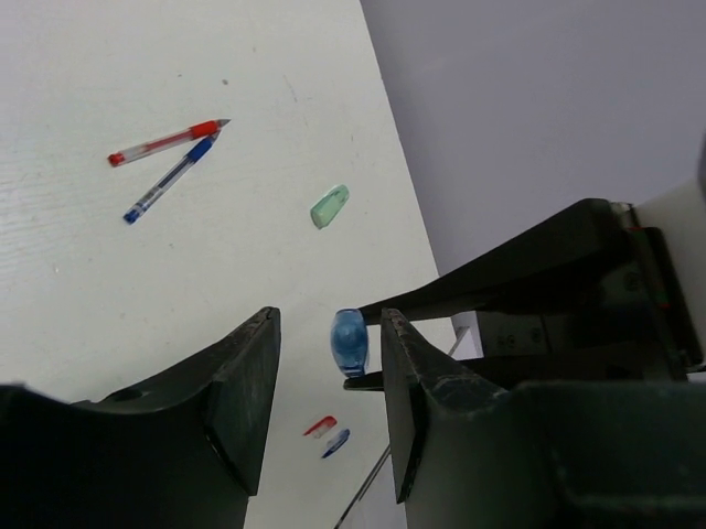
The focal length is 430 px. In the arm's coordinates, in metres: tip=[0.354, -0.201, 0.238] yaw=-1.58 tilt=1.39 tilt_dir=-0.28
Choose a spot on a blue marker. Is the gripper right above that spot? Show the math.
Blue marker: pixel (138, 209)
Going straight down, the gripper lands at: (44, 366)
Offset right in the image ~ 0.033 m
Offset up in the image ~ 0.122 m
Image right, in the arm's axes = (cos(yaw), sin(yaw)) = (cos(-1.58), sin(-1.58)) = (-0.009, -1.000)
Image up, in the arm's axes = (-sin(yaw), cos(yaw)) = (1.000, -0.009)
Move = offset right * image right + offset up * image up = 0.033 * (-0.009, -1.000) + 0.122 * (1.000, -0.009) = (0.122, -0.034) m
New position = tip + move = (0.354, -0.201) + (0.122, -0.034) = (0.476, -0.235) m
Distance to move = sqrt(0.122**2 + (-0.034)**2) = 0.127 m
Lined up (within 0.02 m)? 0.127 >= 0.02, so no
